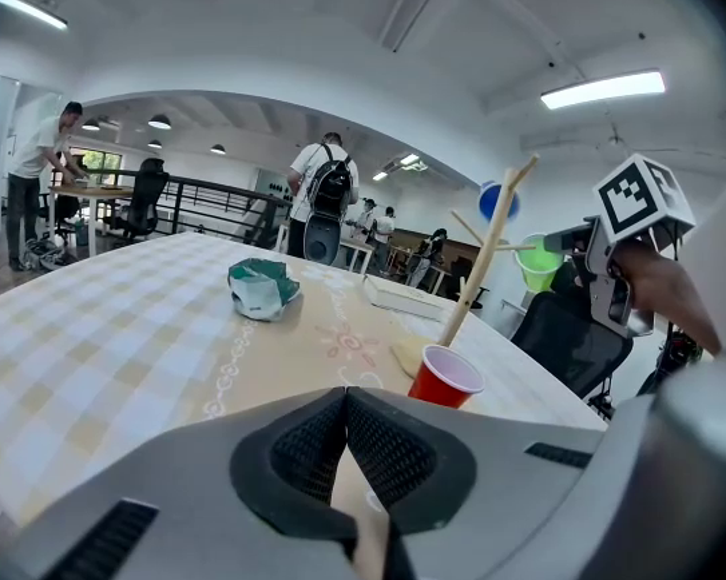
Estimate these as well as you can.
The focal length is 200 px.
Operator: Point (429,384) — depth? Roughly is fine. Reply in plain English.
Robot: 185 mm from the camera.
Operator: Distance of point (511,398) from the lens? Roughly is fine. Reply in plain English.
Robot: The depth is 306 mm.
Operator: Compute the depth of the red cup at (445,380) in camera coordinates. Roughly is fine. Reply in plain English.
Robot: Approximately 171 mm.
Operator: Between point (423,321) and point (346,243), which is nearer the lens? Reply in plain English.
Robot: Looks like point (423,321).
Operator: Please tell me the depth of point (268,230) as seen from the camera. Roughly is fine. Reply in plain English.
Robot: Estimated at 2482 mm.
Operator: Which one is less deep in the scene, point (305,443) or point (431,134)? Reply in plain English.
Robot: Point (305,443), by the look of it.
